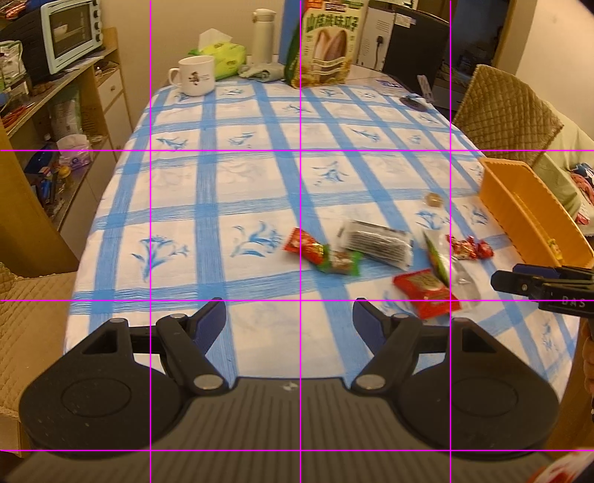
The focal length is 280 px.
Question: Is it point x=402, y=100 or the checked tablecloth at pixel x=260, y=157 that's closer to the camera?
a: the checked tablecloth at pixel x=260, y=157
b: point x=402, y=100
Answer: a

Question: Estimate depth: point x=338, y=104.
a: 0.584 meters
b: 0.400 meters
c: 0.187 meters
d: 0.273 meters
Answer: a

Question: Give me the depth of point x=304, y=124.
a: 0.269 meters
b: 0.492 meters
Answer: b

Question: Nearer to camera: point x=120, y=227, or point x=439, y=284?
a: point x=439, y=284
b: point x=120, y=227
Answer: a

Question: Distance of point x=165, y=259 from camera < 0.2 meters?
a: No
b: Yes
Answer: a

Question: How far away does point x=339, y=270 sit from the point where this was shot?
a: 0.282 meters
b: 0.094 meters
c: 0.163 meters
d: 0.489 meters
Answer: a

